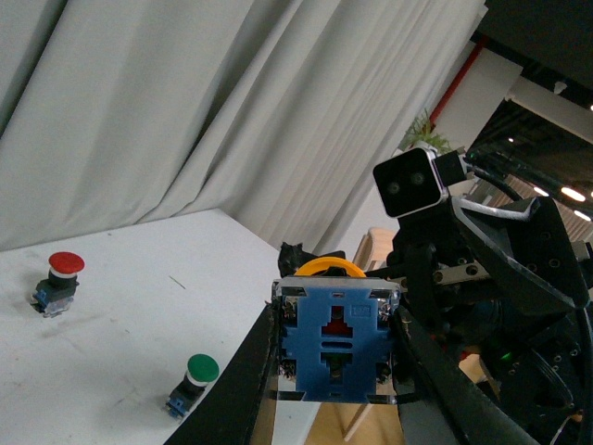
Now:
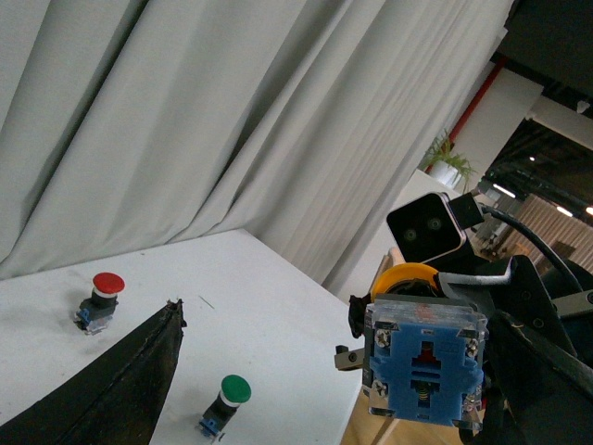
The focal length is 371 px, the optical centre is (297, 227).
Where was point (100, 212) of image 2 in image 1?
[57, 189]
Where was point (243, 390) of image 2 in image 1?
[211, 369]
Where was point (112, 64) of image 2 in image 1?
[56, 22]
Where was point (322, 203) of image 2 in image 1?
[300, 182]
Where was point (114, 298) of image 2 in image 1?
[73, 278]
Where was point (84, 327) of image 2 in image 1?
[42, 310]
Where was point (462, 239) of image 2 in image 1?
moved
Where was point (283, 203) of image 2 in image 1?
[258, 182]
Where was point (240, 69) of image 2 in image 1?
[205, 35]
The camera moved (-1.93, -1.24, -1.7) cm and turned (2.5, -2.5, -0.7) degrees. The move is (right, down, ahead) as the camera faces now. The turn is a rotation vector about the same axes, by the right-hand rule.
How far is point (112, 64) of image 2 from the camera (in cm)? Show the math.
In image 1: (56, 22)
Lens distortion: small
Without the rotation = (56, 22) rotated by (-2.5, 2.5, 0.7) degrees = (86, 45)
Disparity in x = 86 − 112 = -26 px
Pixels from centre = 86 − 297 = -211 px
Depth = (focal length × move right − pixels from centre × move ahead) / disparity = (371 × (-1.93) − (-211) × (-1.7)) / (-26) = (-716.03 − 358.7) / (-26) = -1074.73 / (-26) = 41.3 cm
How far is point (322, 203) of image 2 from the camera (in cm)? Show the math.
In image 1: (300, 182)
Lens distortion: small
Without the rotation = (300, 182) rotated by (-2.5, 2.5, 0.7) degrees = (317, 198)
Disparity in x = 317 − 322 = -5 px, too small to triangulate
Estimated depth ≈ 116.0 cm
